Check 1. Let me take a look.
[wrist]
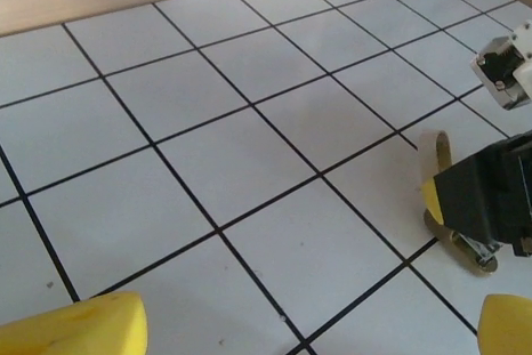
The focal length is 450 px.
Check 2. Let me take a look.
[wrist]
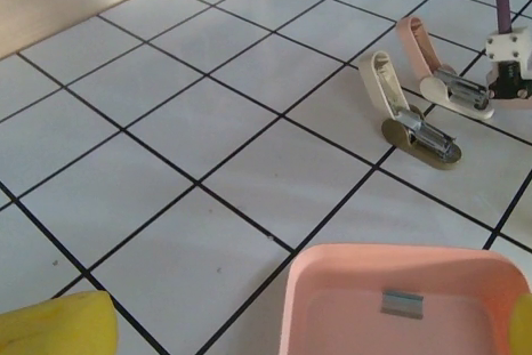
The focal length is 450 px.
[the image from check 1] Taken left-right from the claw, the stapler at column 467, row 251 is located 12 cm right.
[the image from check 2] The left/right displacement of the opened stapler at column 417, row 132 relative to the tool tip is 9 cm right.
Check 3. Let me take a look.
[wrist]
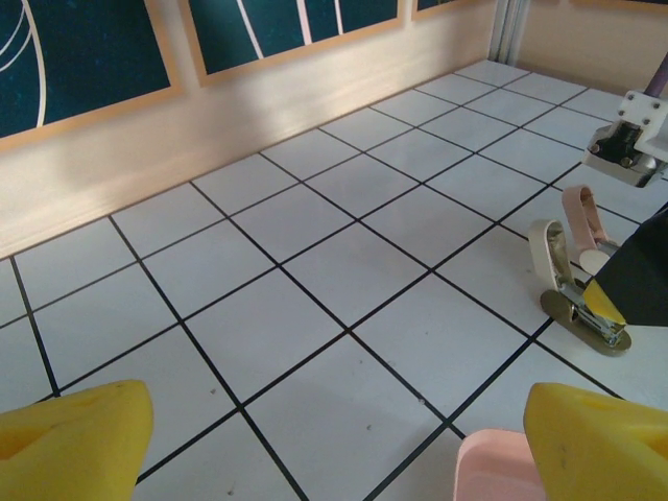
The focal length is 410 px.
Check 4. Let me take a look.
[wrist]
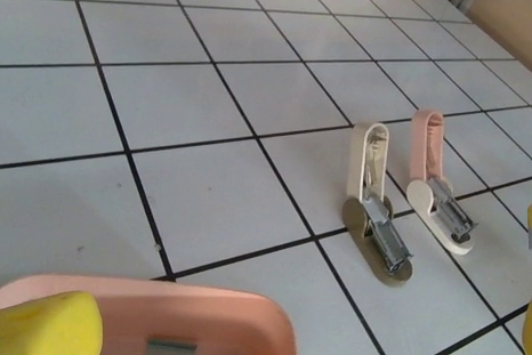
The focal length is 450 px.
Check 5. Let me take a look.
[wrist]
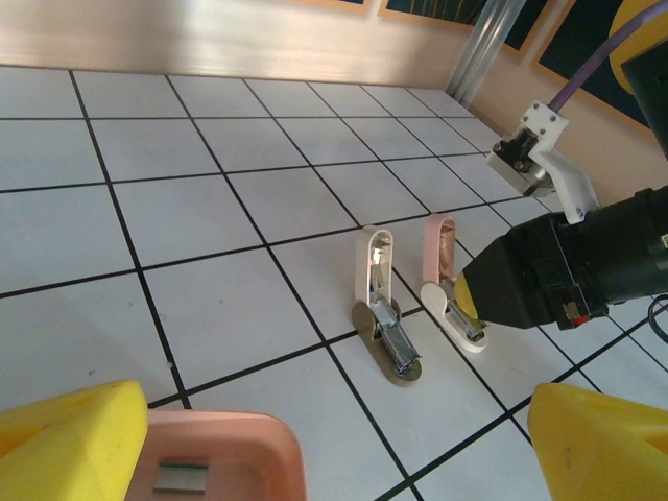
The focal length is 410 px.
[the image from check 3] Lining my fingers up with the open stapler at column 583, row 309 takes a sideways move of 19 cm right.
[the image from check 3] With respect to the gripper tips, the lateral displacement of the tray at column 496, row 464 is 9 cm right.
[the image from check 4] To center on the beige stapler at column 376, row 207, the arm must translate right.
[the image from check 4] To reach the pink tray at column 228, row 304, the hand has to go left.
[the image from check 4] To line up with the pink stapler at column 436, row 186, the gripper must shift right.
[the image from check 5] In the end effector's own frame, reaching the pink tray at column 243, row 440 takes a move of 5 cm left, 10 cm down and 7 cm forward.
